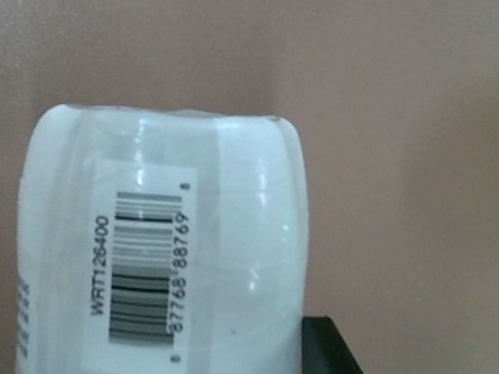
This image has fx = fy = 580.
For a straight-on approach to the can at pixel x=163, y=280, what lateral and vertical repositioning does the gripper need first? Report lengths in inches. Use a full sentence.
To center the can at pixel x=163, y=280 on the tool axis, the gripper moves 0.4 in right and 1.2 in up.
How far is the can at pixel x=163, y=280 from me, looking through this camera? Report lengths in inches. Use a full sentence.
The estimated depth of the can at pixel x=163, y=280 from the camera is 4.7 in.
